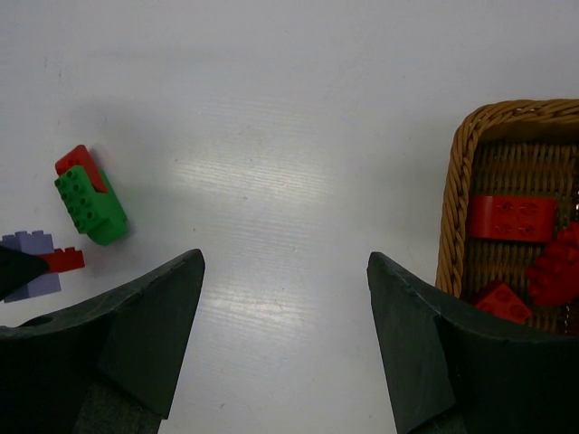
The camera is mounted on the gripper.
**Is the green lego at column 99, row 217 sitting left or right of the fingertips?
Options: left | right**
left

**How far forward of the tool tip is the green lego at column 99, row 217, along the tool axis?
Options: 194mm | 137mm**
137mm

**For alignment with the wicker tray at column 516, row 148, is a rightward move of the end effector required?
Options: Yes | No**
Yes

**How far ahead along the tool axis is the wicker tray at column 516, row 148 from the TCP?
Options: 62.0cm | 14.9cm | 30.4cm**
14.9cm

